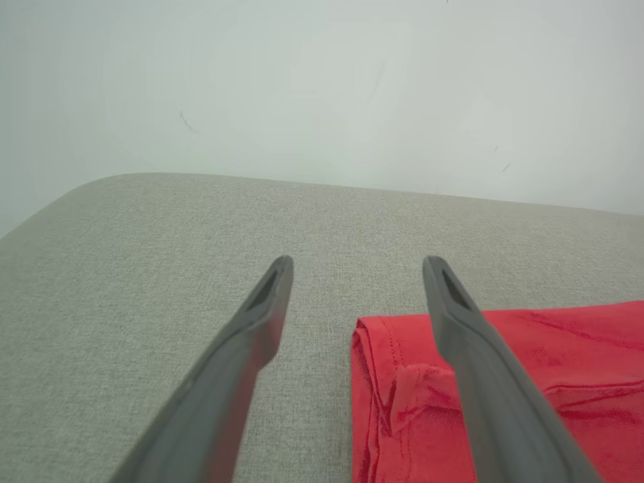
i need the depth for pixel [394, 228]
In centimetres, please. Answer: 32.2 centimetres
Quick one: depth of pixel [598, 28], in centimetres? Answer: 42.4 centimetres
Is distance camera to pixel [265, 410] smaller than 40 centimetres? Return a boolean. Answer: true
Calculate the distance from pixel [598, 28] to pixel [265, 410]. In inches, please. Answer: 25.7 inches
